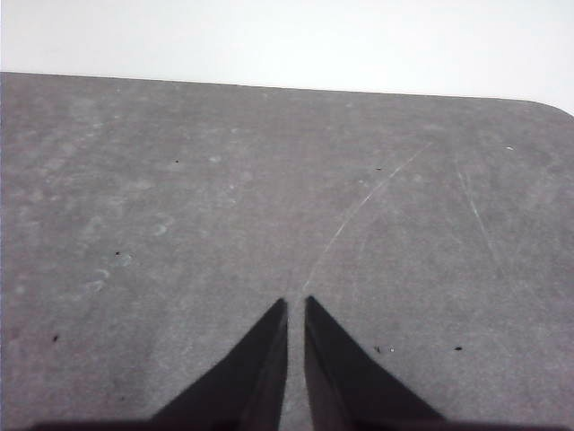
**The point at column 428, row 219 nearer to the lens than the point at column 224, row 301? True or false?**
False.

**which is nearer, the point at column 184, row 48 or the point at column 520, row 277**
point at column 520, row 277

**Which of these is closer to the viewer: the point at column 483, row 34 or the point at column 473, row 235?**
point at column 473, row 235

